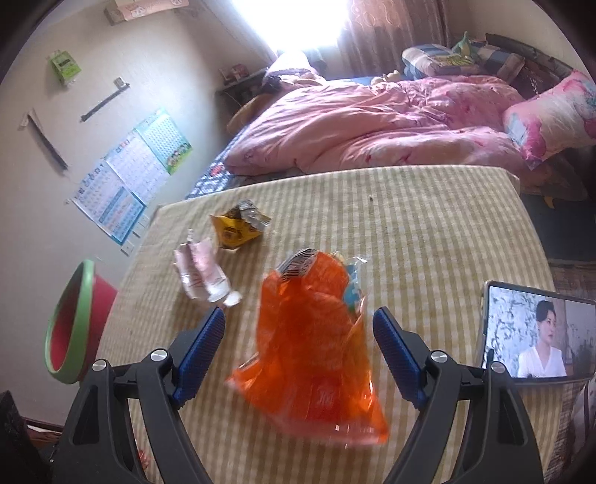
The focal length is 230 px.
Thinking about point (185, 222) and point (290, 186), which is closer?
point (290, 186)

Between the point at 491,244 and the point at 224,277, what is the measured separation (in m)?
0.227

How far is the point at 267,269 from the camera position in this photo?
0.205m

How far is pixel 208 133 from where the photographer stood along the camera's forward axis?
80.62 inches

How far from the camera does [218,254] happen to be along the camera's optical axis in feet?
0.779

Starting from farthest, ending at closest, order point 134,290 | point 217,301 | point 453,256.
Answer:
point 134,290, point 217,301, point 453,256

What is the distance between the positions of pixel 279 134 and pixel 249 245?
28.00 inches

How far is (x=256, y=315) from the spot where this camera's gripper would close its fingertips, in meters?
0.066

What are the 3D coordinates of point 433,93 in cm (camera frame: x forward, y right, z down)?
(73.0, 62.5, -72.9)

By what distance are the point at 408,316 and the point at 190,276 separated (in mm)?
180

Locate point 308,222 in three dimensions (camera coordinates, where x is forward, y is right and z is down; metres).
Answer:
(0.222, 0.010, -0.028)

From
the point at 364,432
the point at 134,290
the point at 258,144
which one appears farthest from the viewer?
the point at 258,144

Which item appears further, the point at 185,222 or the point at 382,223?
the point at 185,222

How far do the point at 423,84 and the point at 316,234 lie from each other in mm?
1257

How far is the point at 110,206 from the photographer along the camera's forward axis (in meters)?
1.201

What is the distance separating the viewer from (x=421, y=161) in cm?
50.5

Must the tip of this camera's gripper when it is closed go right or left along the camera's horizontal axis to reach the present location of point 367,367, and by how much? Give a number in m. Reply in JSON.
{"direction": "right", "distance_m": 0.037}

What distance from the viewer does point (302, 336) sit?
11.6 centimetres

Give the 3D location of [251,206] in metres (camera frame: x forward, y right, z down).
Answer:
(0.234, -0.049, -0.046)

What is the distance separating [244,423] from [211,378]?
48 mm

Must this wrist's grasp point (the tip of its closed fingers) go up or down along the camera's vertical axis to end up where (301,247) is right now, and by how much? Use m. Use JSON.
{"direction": "up", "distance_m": 0.040}

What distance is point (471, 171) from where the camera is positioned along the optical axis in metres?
0.190

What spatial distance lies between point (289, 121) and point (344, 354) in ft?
3.012

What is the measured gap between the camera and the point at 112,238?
1.240 m

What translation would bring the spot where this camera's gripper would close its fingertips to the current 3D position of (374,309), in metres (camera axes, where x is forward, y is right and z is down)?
(0.024, 0.053, 0.005)

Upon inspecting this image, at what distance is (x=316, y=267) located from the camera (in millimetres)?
122

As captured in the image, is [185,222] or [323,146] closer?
[185,222]
